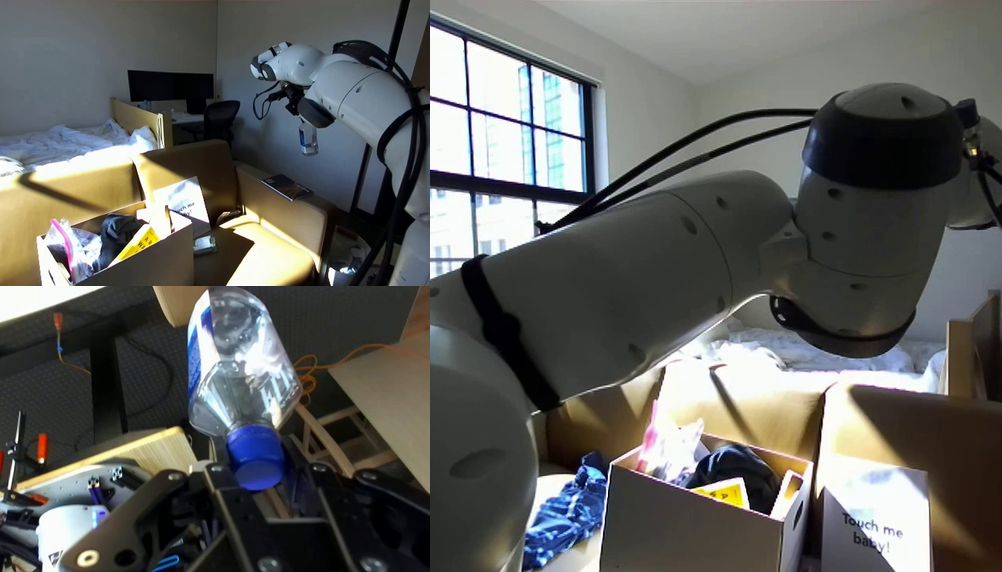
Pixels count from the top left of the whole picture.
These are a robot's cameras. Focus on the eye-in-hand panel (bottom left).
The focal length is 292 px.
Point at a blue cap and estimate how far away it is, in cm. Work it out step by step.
Location: (255, 458)
Endpoints: (250, 425), (264, 489)
Size in the image = √((264 − 250)² + (489 − 425)²) = 66 px
Physical size ≈ 3.5 cm
Depth = focal length × physical size / size in the image = 292 × 3.5 / 66 = 15.5 cm
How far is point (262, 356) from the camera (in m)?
0.176
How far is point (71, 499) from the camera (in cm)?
72.3
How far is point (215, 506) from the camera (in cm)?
10.4
